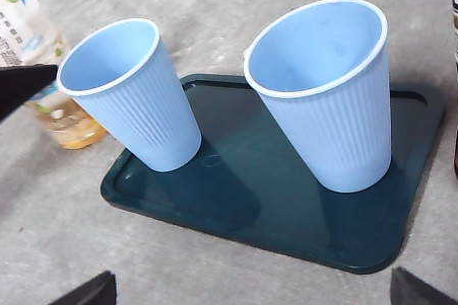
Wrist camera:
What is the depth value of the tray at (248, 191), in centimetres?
35.9cm
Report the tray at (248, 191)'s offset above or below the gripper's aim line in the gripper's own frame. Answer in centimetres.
7.0cm down
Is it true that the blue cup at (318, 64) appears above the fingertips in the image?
yes
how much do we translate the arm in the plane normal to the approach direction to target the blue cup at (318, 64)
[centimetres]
4.4cm to the right, 2.9cm up
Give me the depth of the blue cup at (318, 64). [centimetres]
31.4cm
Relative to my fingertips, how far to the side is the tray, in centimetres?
0.4cm to the left
